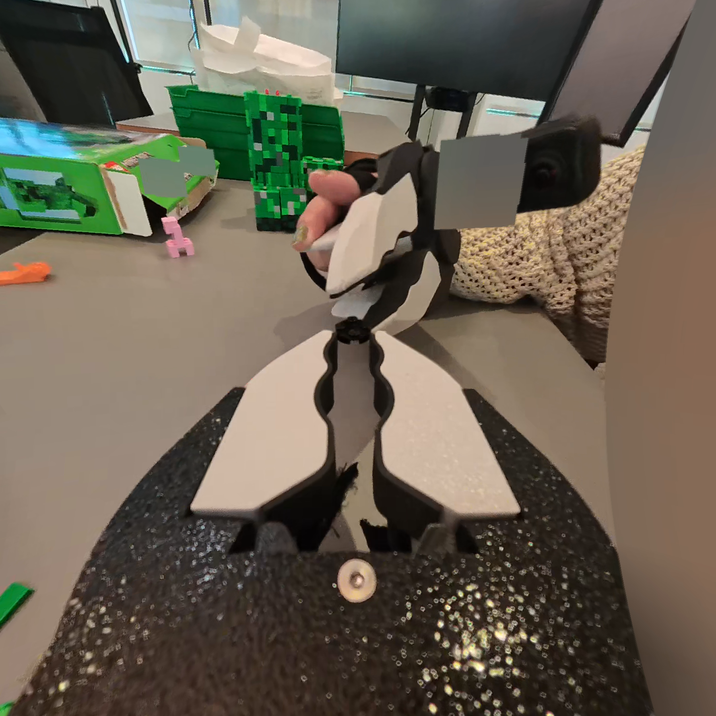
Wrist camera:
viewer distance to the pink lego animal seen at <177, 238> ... 13.4 in
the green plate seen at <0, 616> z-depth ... 4.6 in
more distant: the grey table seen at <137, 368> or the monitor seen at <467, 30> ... the monitor
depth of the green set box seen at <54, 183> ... 13.1 in
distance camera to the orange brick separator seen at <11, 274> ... 11.1 in
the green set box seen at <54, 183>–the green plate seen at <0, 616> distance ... 15.7 in
